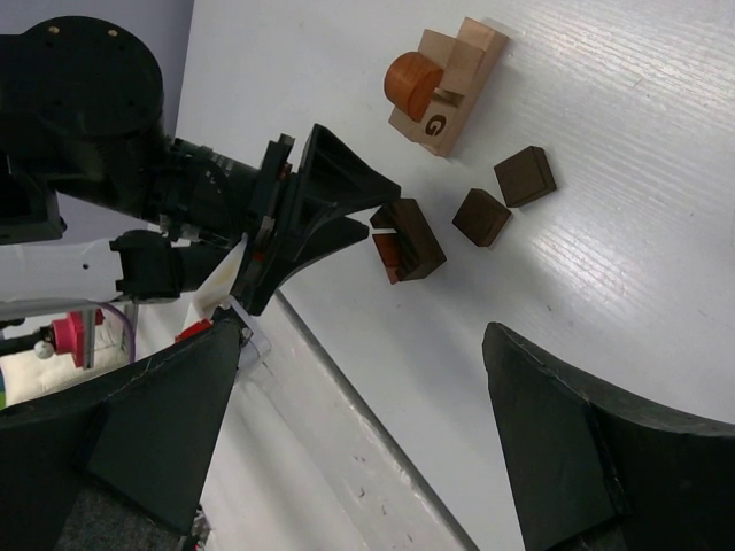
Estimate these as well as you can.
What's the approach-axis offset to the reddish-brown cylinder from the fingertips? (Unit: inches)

7.6 inches

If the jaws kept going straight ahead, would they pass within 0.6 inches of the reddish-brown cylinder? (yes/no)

no

